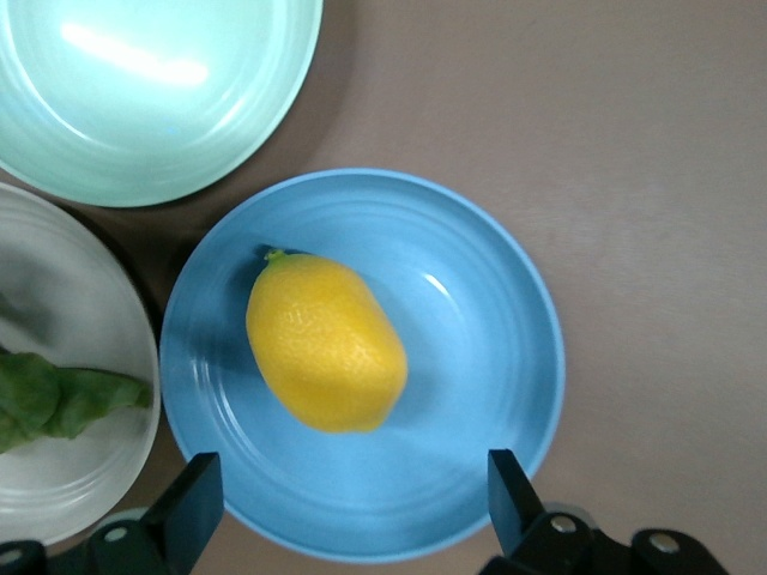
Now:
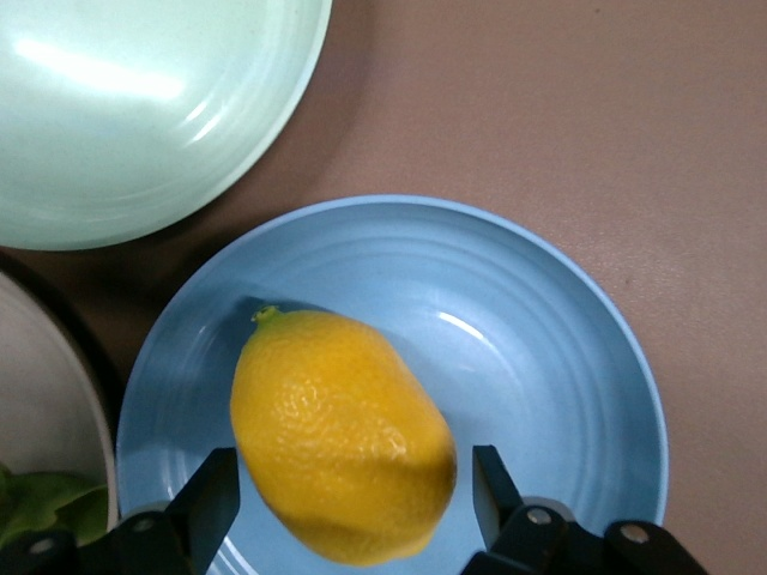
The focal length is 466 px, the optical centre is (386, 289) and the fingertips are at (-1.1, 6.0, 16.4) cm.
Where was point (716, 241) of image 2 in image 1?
[622, 207]
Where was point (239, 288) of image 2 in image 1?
[250, 236]
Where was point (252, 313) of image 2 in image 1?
[264, 254]
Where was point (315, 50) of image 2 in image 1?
[310, 54]
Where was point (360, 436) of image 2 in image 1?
[334, 338]
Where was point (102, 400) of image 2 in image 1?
[148, 318]
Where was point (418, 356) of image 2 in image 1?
[385, 292]
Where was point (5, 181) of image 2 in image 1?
[79, 155]
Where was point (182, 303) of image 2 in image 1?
[207, 246]
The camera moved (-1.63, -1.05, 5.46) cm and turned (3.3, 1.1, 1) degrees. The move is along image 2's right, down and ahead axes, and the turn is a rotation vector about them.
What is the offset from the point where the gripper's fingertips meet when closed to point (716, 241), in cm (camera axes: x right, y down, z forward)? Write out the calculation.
In image 1: (622, 207)
Lens distortion: small
Without the rotation = (622, 207) rotated by (-3.3, -1.1, -1) degrees = (608, 231)
Shift in x = 608 - 716 = -108 px
Pixels from centre = 608 - 386 = 222 px
Depth = (focal length * move right - pixels from centre * move ahead) / shift = (466 * (-1.63) - 222 * 5.46) / (-108) = (-759.58 - 1212.12) / (-108) = -1971.7 / (-108) = 18.3 cm
Right of the camera ≈ 13.2 cm
Down from the camera ≈ -1.9 cm
Offset = (right, down, depth) - fingertips = (13.2, -1.9, 18.3) - (-1.1, 6.0, 16.4) = (14.3, -7.9, 1.9) cm
Would closing now pinch that exact spot? no
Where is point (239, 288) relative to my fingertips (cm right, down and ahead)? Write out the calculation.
In image 1: (250, 236)
Lens distortion: small
Without the rotation = (250, 236) rotated by (-3.3, -1.1, -1) degrees = (240, 265)
Shift in y = 265 - 288 = -23 px
Pixels from centre = 265 - 289 = -24 px
Depth = (focal length * move down - pixels from centre * move ahead) / shift = (466 * (-1.05) - (-24) * 5.46) / (-23) = (-489.3 - (-131.04)) / (-23) = -358.26 / (-23) = 15.6 cm
Right of the camera = (x - centre x) * depth / focal length = (239 - 386) * 15.6 / 466 = -4.9 cm
Down from the camera = (y - centre y) * depth / focal length = (288 - 289) * 15.6 / 466 = 0.0 cm
Offset = (right, down, depth) - fingertips = (-4.9, 0.0, 15.6) - (-1.1, 6.0, 16.4) = (-3.8, -6.0, -0.8) cm
Would closing now pinch that exact spot? no
